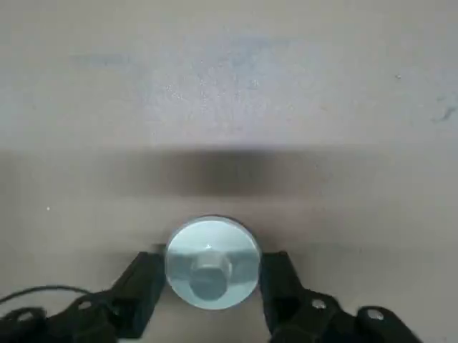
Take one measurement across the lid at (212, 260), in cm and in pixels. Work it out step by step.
Actual size ≈ 5.8 cm
Edge pixels: (212, 216), (212, 309)
Size in pixels = 309 - 216 = 93 px
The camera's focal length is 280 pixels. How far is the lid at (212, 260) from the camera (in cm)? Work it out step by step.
Depth = focal length · actual size / size in pixels = 280 · 5.8 / 93 = 17.5 cm
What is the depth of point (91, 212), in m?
0.177
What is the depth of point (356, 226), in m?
0.175
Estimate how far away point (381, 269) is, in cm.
17.9
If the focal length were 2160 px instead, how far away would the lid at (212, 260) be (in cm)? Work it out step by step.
Depth = focal length · actual size / size in pixels = 2160 · 5.8 / 93 = 134.7 cm
